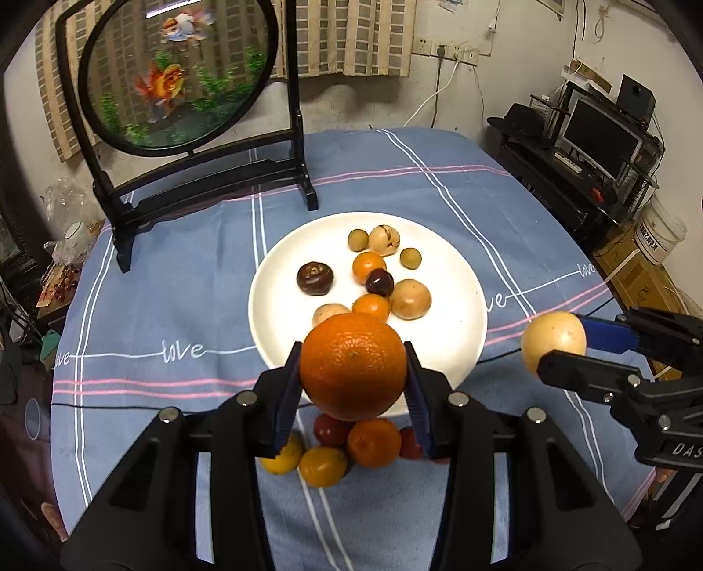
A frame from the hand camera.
[request] From this vantage point, how far off is point (527, 465)? A rough figure will do.
[reply] 5 cm
[request] Which is farther away in this picture, point (485, 173) or point (314, 342)?
[reply] point (485, 173)
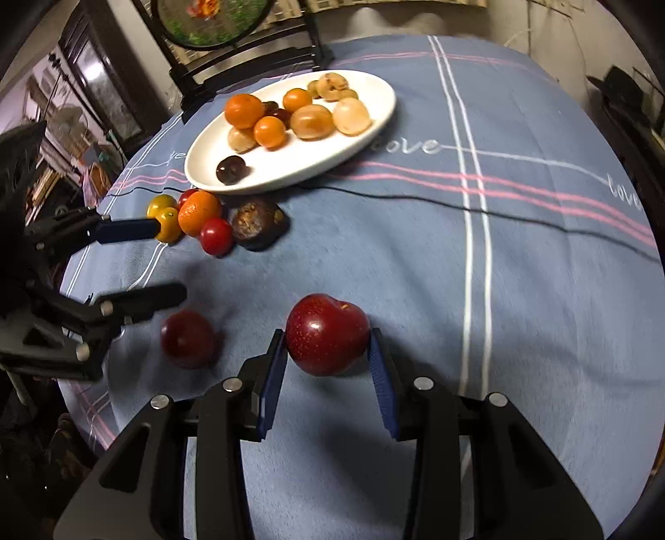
[request] From this vantage point, how far off is point (141, 347)? A rough figure will do.
[reply] 18 cm
[request] Which is farther away in this picture, point (297, 304) or point (270, 76)?
[reply] point (270, 76)
